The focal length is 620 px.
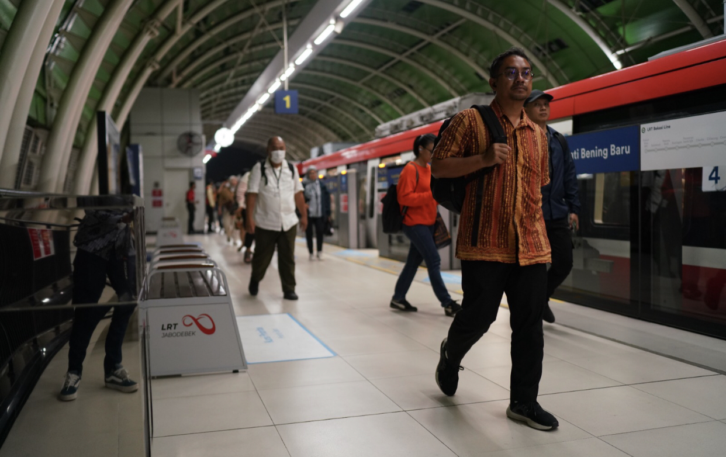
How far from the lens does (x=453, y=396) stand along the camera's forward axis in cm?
346

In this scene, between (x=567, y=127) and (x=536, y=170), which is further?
(x=567, y=127)

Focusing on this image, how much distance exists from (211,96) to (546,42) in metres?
19.7

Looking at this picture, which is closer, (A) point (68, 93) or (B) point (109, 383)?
(B) point (109, 383)

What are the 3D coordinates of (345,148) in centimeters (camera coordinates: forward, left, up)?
(1742, 49, 225)

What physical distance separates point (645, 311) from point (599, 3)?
14500mm

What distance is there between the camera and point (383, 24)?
74.6ft

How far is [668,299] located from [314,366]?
3.14m

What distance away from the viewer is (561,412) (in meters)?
3.17

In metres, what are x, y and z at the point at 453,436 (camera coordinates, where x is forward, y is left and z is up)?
(2.87, -0.42, -0.96)

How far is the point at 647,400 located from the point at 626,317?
96.5 inches

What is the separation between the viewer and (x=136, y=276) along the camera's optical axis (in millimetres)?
1963

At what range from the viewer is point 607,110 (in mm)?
5859

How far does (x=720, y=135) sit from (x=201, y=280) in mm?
4068

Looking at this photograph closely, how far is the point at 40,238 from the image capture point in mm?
1871

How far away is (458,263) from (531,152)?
693cm

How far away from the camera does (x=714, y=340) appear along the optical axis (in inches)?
185

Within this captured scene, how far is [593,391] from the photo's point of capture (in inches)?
138

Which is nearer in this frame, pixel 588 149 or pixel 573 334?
pixel 573 334

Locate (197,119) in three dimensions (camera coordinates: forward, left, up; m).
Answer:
(21.91, 5.85, 3.86)

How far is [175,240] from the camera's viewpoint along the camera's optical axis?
44.4ft

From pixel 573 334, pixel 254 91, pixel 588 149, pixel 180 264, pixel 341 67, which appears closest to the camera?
pixel 180 264

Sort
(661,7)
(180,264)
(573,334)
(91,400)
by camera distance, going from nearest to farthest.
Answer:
(91,400) → (180,264) → (573,334) → (661,7)
